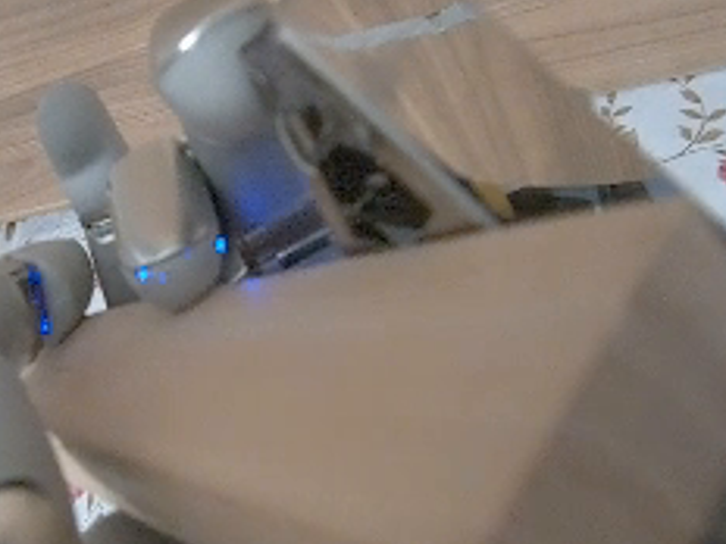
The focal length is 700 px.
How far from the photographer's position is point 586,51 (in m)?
0.487

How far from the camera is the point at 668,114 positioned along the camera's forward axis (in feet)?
1.675

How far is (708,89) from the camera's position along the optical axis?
0.507m

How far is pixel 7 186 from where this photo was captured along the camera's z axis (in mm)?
636

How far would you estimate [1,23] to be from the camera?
1.422 ft
